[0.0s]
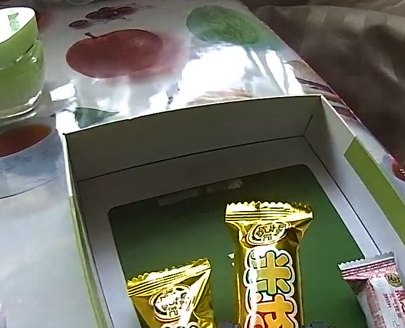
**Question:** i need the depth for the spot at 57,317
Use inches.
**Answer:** 5.5 inches

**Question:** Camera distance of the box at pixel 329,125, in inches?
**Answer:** 7.9 inches

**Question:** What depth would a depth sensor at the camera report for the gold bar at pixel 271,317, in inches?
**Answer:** 4.0 inches

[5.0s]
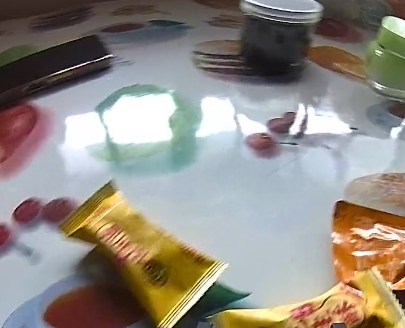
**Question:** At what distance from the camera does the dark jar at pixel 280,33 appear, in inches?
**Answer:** 11.4 inches

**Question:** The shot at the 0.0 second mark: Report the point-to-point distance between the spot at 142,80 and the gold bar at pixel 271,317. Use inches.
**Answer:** 8.1 inches

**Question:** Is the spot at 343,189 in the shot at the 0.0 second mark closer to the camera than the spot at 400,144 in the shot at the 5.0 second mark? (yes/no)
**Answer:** Yes

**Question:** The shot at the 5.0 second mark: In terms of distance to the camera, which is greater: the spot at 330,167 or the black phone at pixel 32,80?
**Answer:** The black phone at pixel 32,80

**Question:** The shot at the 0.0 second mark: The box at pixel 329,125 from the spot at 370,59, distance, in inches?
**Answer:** 13.7 inches

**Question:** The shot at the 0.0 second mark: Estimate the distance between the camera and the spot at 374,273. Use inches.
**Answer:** 5.9 inches

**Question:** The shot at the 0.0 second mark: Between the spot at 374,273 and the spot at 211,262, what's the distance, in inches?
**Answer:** 3.1 inches

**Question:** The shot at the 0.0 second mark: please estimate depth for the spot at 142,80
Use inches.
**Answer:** 10.3 inches

